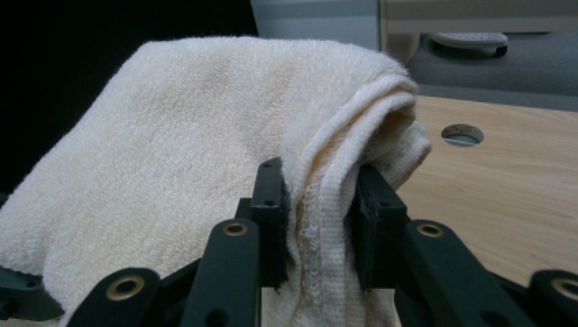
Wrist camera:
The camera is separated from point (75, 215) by 10.3 cm.
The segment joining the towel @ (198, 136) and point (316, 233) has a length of 5.7 cm.
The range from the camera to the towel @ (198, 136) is 10.5 cm.
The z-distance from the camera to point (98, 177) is 10.9 cm.
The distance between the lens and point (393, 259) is 7.5 cm.
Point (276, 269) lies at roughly 7.6 cm from the camera.
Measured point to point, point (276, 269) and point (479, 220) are 29.5 cm apart.
